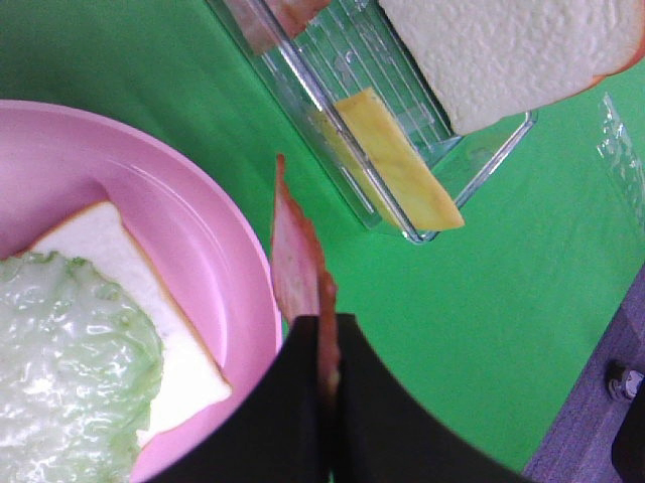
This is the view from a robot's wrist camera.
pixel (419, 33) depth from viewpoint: 31.0 cm
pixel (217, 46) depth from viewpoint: 26.4 cm
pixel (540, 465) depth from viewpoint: 141.0 cm
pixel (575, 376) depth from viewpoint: 41.2 cm
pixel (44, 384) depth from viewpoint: 19.3 cm
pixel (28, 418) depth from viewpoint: 19.0 cm
